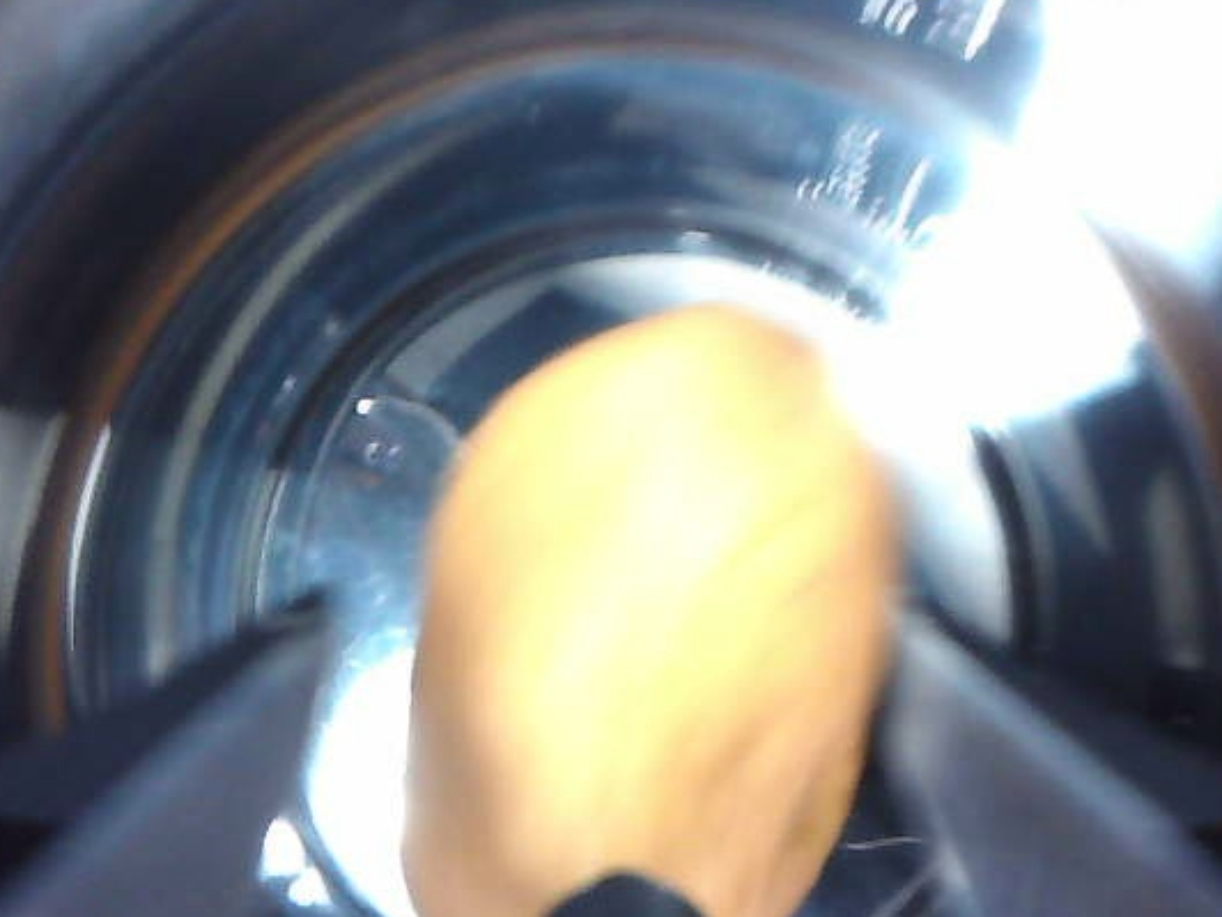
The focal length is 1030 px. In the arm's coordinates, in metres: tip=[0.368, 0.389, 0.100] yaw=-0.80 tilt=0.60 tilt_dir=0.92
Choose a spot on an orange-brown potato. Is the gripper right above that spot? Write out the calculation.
Orange-brown potato: at (658, 552)
Where the gripper would land: (607, 608)
Offset right in the picture ≈ 0.008 m
Offset up in the picture ≈ 0.005 m
Picture right, in the arm's axes = (cos(yaw), sin(yaw)) = (cos(-0.80), sin(-0.80)) = (0.697, -0.717)
Picture up, in the arm's axes = (-sin(yaw), cos(yaw)) = (0.717, 0.697)
Move = offset right · picture right + offset up · picture up = 0.008 · (0.697, -0.717) + 0.005 · (0.717, 0.697) = (0.009, -0.002) m
New position = tip + move = (0.368, 0.389) + (0.009, -0.002) = (0.377, 0.387) m
Length of the move = √(0.009² + (-0.002)²) = 0.009 m
Lined up (within 0.02 m)? 0.009 < 0.02, so yes
